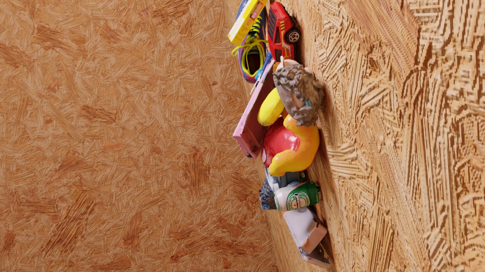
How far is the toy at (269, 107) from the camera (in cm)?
81.1
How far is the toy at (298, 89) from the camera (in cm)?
71.6
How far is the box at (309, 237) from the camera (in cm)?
100.5
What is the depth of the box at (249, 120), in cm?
91.6
